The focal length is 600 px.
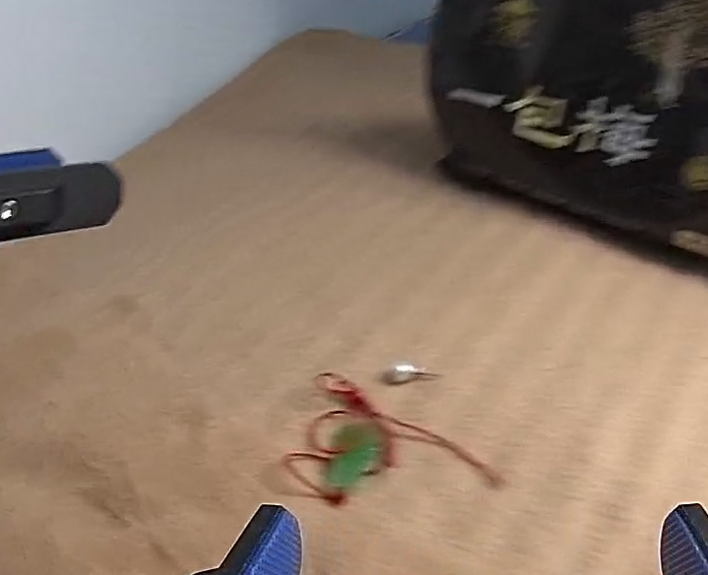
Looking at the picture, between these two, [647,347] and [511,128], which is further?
[511,128]

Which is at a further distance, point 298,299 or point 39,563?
point 298,299

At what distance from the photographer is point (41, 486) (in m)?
0.230

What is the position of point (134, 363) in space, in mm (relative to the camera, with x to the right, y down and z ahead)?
(-108, 34, 276)

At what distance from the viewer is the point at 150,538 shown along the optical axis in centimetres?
20.2

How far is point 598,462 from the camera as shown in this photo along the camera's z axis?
18.9 centimetres

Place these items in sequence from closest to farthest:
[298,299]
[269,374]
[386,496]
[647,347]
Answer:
1. [386,496]
2. [647,347]
3. [269,374]
4. [298,299]

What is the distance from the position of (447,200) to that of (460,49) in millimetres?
85

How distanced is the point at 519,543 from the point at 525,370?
0.247ft

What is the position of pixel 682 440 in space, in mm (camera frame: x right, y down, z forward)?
(117, 54, 186)

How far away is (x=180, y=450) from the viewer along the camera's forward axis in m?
0.231

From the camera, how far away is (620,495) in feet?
0.580

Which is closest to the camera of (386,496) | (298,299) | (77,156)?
(386,496)

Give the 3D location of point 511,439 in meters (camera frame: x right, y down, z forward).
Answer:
(0.056, 0.055, 0.204)

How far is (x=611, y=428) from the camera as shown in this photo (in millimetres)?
198

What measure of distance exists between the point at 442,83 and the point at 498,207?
76mm

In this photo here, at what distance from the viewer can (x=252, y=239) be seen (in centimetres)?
33.4

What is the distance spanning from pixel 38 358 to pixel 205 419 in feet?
0.418

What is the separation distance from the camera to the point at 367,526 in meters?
0.190

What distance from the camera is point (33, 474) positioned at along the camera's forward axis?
0.236 metres

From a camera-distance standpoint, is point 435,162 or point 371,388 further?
point 435,162

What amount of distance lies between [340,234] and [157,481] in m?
0.161

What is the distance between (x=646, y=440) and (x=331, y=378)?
0.416 feet
